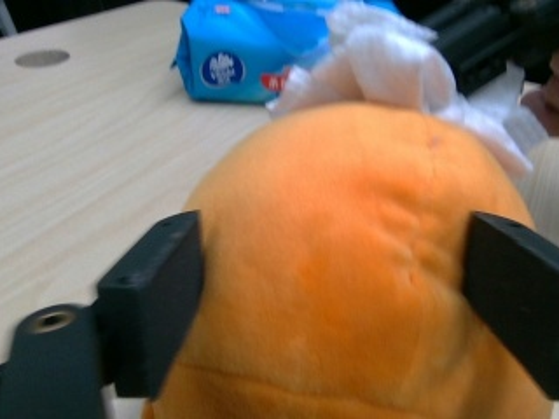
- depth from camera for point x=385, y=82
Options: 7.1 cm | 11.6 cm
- 11.6 cm
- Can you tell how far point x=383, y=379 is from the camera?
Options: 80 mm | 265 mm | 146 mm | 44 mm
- 80 mm
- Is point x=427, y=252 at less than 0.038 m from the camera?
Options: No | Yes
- No
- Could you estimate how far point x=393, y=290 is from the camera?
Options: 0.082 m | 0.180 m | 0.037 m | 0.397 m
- 0.082 m
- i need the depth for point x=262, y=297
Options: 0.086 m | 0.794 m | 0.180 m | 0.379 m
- 0.086 m
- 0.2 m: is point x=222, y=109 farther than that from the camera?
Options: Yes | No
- Yes
